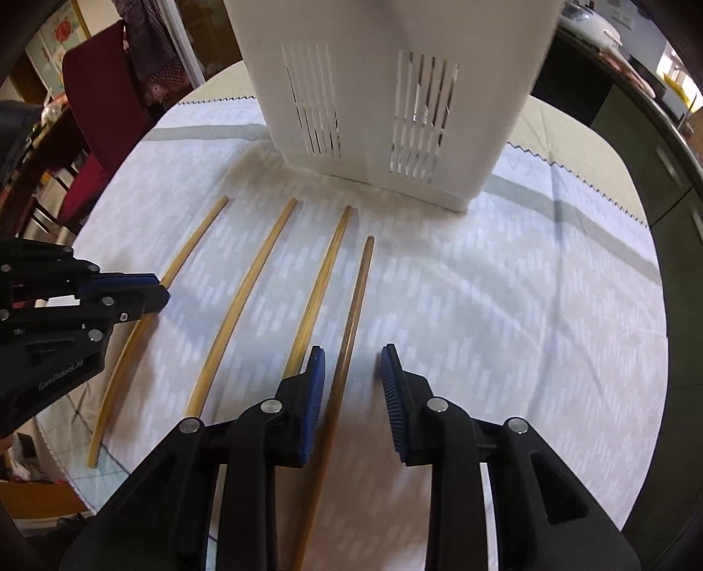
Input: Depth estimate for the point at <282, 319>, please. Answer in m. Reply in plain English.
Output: The point at <282, 319> is at a depth of 0.136 m.
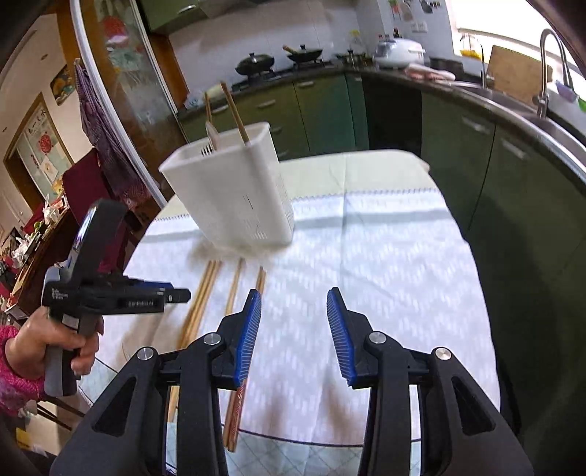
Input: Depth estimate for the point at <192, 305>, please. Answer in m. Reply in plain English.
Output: The point at <192, 305> is at a depth of 0.282 m.
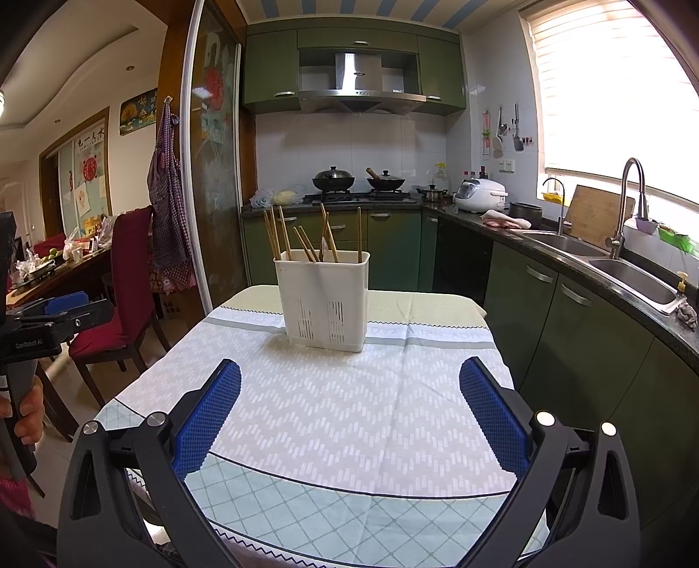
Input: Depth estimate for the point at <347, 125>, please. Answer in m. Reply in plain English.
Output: The point at <347, 125> is at a depth of 2.016 m.
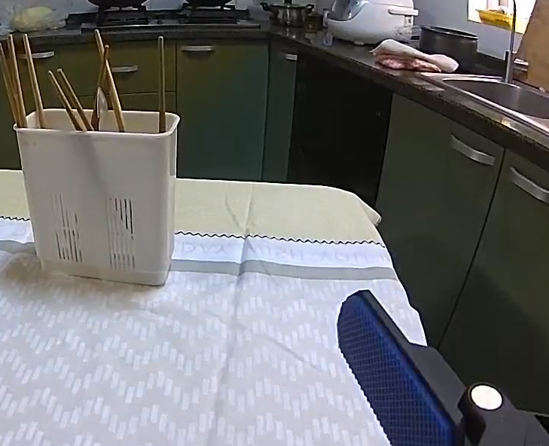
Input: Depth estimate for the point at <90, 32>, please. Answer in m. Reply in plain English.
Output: The point at <90, 32> is at a depth of 1.586 m.
